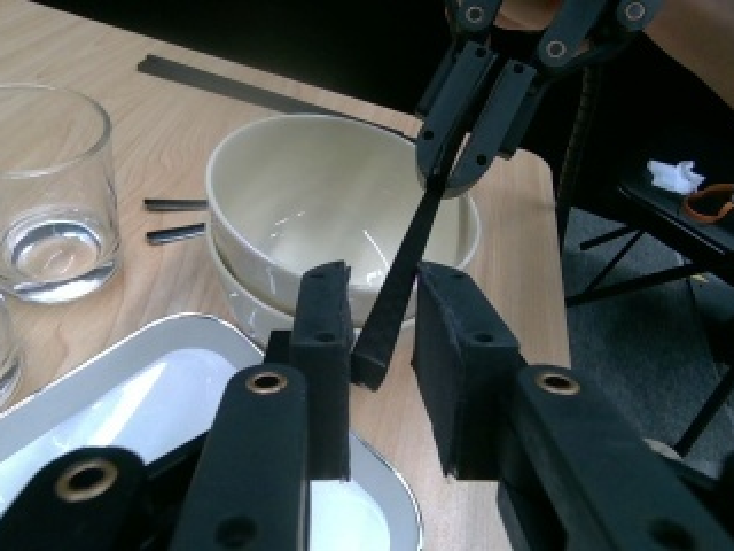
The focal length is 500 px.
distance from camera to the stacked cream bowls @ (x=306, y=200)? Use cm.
Approx. 27 centimetres.
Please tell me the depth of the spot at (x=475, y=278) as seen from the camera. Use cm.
Approx. 33 centimetres.
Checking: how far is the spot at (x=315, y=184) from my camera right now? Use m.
Approx. 0.27 metres.
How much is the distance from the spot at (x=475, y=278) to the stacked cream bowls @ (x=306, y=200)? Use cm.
Approx. 13 centimetres.
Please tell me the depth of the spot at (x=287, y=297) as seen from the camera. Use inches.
Approx. 7 inches.
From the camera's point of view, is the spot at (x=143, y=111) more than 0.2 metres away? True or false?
True.
